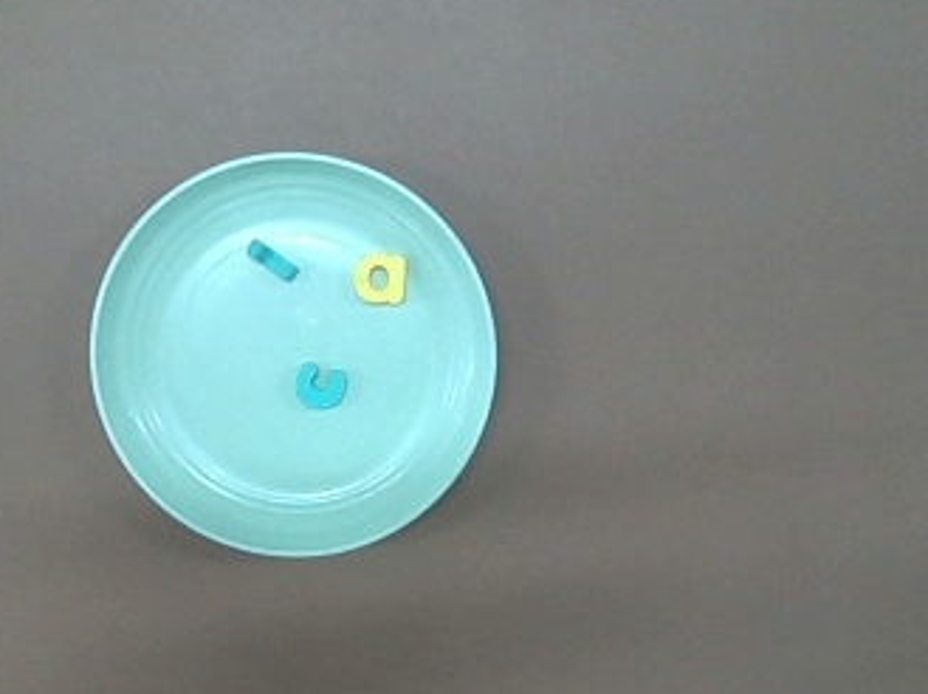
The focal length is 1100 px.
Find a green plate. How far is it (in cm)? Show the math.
Pixel: (224, 297)
Edges: (91, 354), (495, 354)
Span in pixels = 495 - 91 = 404 px
Real span: about 19.6 cm
Depth = focal length * real span / span in pixels = 1100 * 19.6 / 404 = 53.4 cm
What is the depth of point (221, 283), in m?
0.541
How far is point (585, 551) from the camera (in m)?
0.576
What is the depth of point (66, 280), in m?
0.549
